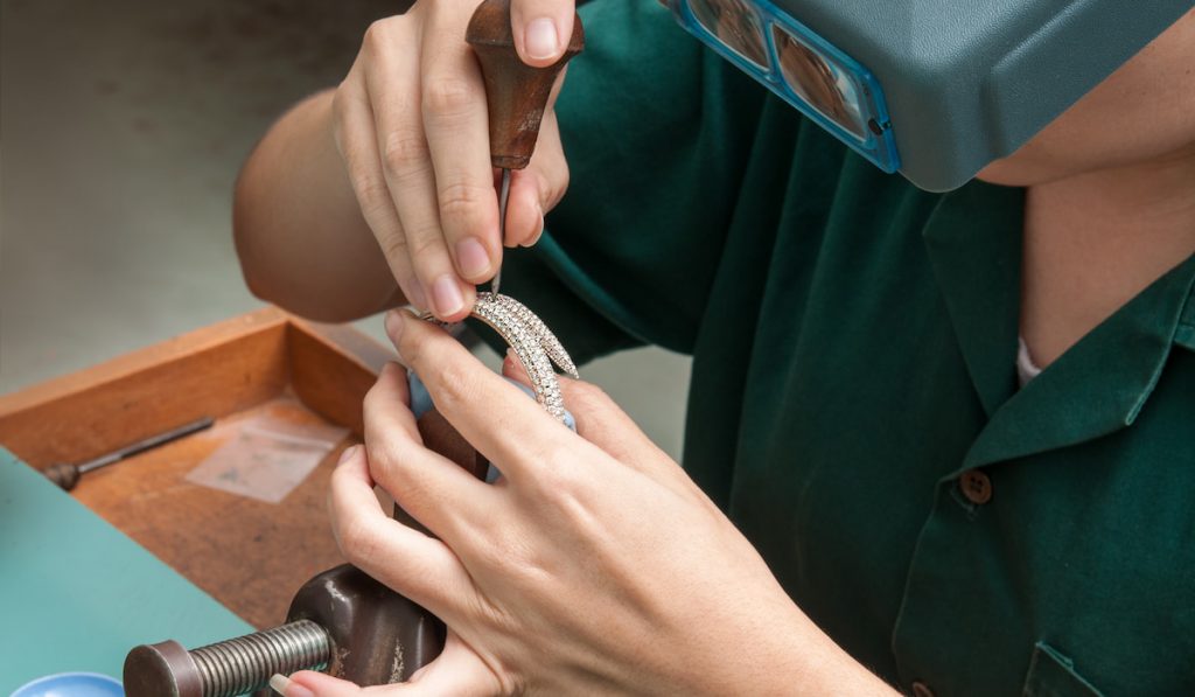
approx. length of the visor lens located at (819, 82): 4.2 cm
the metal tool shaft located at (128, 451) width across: 0.4 cm
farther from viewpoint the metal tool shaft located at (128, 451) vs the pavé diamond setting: The metal tool shaft
